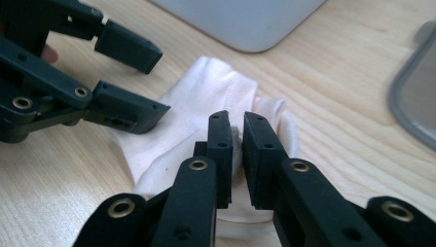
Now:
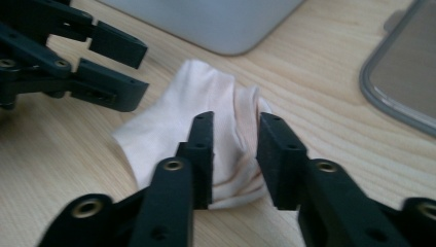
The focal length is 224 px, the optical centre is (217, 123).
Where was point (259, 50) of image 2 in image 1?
[280, 50]
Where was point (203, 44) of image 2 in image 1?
[217, 36]
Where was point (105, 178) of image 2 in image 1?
[99, 189]
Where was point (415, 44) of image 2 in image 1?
out of view
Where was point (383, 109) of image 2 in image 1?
[413, 133]
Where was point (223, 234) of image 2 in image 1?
out of view
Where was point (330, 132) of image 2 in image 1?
[357, 154]
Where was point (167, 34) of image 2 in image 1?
[175, 19]
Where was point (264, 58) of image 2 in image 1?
[285, 59]
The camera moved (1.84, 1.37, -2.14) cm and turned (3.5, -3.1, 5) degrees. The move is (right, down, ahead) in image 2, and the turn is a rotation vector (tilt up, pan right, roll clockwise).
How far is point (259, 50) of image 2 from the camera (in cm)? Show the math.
In image 1: (280, 50)
Lens distortion: small
Corrected for the turn = (280, 50) rotated by (-3.5, 3.1, -5) degrees = (286, 58)
Parallax in x = 286 - 259 = 27 px
Pixels from centre = 286 - 217 = 69 px
Depth = (focal length · move right - pixels from centre · move ahead) / parallax = (224 · 1.84 - 69 · (-2.14)) / 27 = (412.16 - (-147.66)) / 27 = 559.82 / 27 = 20.7 cm
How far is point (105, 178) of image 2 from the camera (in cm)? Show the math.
In image 1: (99, 189)
Lens distortion: small
Corrected for the turn = (99, 189) rotated by (-3.5, 3.1, -5) degrees = (118, 212)
Parallax in y = 212 - 178 = 34 px
Pixels from centre = 212 - 123 = 89 px
Depth = (focal length · move down - pixels from centre · move ahead) / parallax = (224 · 1.37 - 89 · (-2.14)) / 34 = (306.88 - (-190.46)) / 34 = 497.34 / 34 = 14.6 cm
